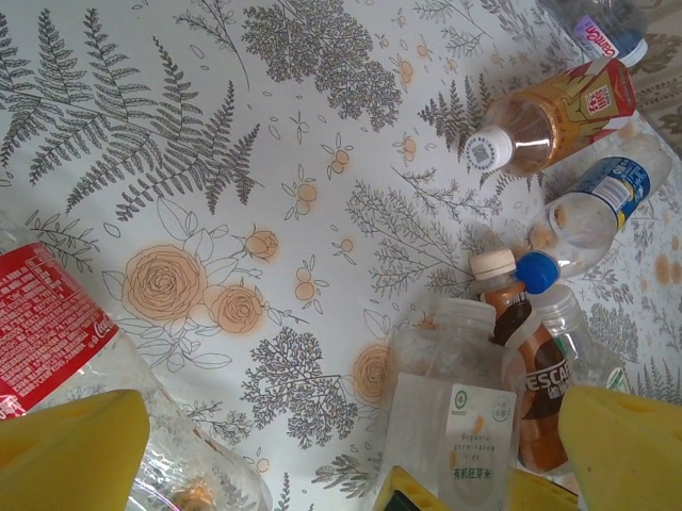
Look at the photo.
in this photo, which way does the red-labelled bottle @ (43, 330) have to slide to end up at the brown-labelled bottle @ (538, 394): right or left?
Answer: right
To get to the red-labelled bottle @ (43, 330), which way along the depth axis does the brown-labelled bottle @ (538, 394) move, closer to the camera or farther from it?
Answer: closer
